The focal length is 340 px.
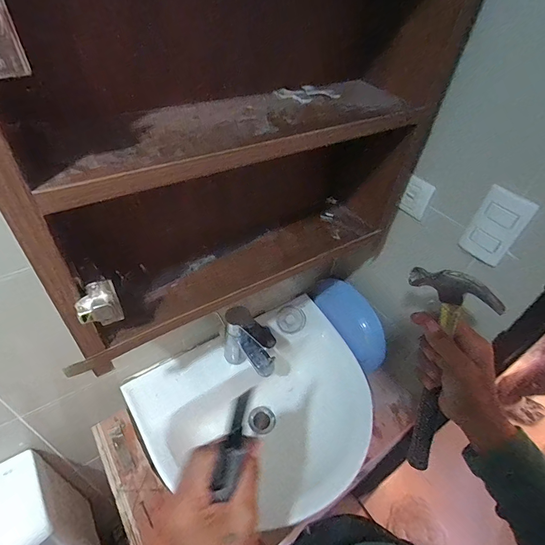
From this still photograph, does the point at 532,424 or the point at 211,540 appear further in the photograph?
the point at 532,424

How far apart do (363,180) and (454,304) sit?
0.970 ft

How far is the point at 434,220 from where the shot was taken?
58.9cm

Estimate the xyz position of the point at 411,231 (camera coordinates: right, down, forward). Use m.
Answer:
(0.262, -0.078, 0.640)

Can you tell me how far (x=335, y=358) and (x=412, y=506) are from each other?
79.1 centimetres

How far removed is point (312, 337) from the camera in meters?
0.84

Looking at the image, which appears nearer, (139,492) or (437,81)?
(437,81)

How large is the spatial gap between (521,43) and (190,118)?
337mm

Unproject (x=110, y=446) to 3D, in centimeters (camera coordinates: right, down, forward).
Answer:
(-33.1, 35.4, 69.1)

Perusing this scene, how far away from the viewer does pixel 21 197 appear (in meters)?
0.25

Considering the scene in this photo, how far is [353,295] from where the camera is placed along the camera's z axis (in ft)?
2.58

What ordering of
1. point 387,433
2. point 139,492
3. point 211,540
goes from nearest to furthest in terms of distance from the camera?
1. point 211,540
2. point 139,492
3. point 387,433

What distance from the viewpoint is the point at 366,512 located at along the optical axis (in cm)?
116.7

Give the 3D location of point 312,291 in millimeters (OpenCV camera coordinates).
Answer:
(100, 47, 847)

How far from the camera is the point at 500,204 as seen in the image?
477mm

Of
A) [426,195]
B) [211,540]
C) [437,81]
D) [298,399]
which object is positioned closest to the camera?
[211,540]

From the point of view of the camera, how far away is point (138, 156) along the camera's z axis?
11.81 inches

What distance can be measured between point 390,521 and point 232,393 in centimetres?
82.5

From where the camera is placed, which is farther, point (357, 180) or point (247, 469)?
point (357, 180)

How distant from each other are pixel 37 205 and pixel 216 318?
496mm

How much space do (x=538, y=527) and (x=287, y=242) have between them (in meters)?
0.47

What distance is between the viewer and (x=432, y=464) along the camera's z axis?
122.5 cm

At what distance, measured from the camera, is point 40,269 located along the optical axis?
0.29m
